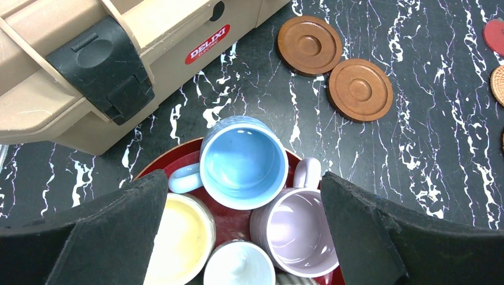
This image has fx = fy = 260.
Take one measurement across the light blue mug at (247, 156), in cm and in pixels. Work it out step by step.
Real size ≈ 9.1 cm
Edges: (213, 197), (270, 130)
Apparent size = √((270 − 213)² + (197 − 130)²) = 88 px
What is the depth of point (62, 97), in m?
0.172
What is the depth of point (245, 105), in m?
0.388
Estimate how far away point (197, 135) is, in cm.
36.7
